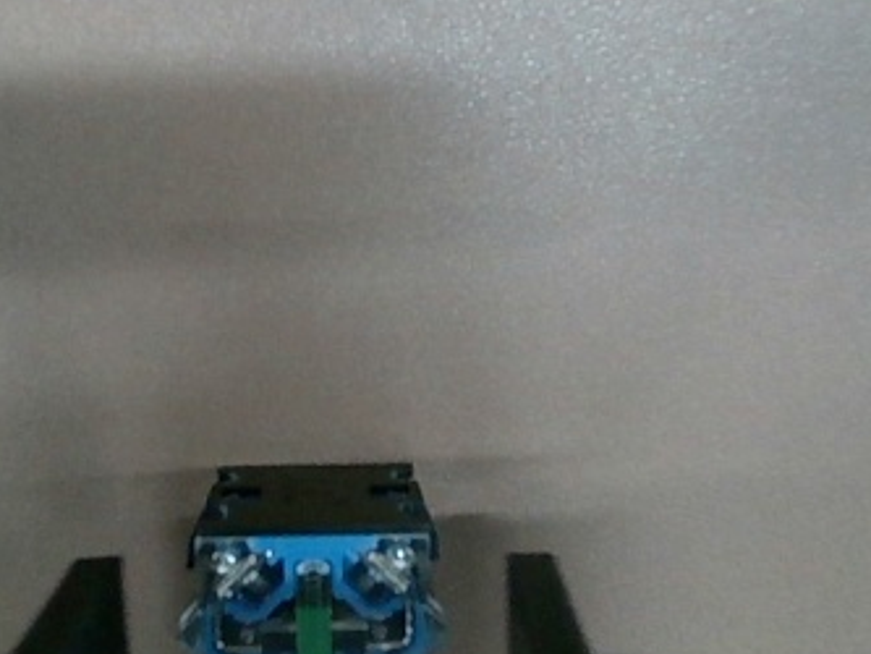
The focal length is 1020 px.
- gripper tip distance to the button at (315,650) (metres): 0.03
